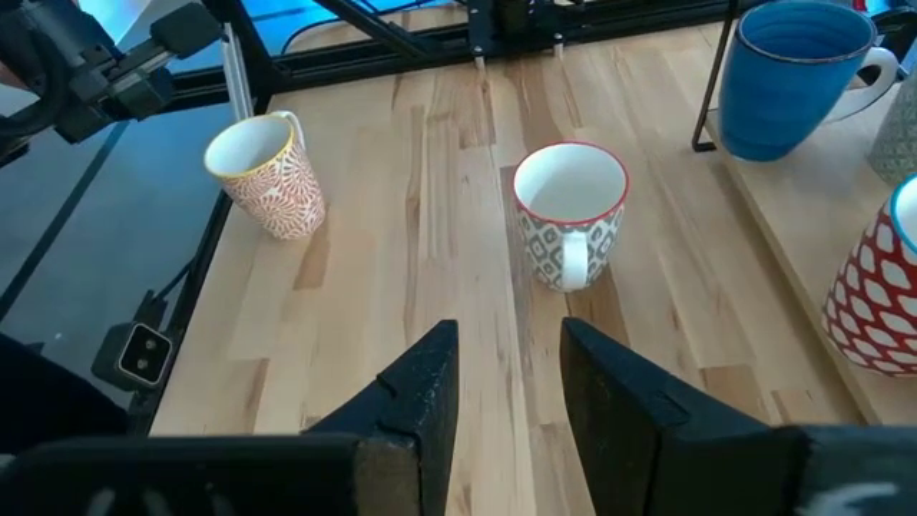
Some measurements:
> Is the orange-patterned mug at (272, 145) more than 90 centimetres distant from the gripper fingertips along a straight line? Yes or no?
No
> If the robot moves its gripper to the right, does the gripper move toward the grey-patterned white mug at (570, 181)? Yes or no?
Yes
